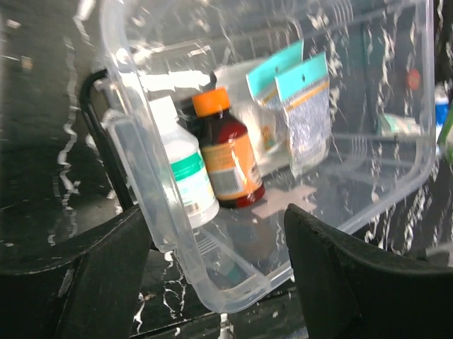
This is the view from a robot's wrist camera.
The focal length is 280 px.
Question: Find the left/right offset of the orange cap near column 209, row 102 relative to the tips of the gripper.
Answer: 0.8cm to the left

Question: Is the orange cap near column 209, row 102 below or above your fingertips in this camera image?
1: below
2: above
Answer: 2

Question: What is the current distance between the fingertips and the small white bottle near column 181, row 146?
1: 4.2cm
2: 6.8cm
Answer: 2

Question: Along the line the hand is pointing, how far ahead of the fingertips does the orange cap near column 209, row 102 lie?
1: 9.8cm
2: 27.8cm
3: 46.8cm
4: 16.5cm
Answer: 1

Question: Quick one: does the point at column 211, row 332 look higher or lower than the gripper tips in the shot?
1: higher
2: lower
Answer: 2

